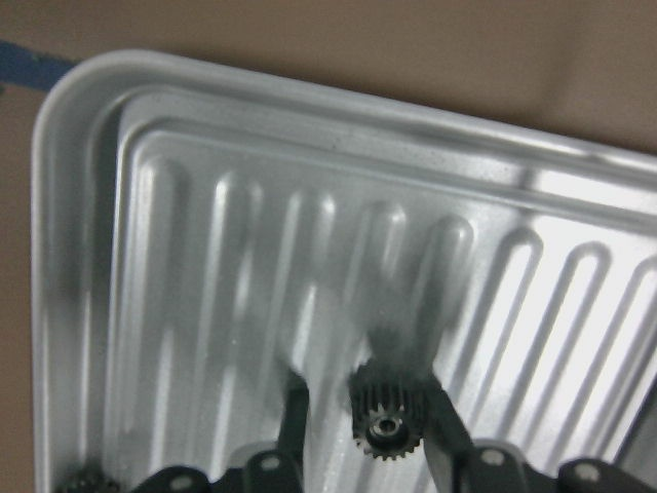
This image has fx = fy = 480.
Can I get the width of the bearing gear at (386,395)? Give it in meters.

0.022

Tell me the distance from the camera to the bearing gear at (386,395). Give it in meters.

0.145

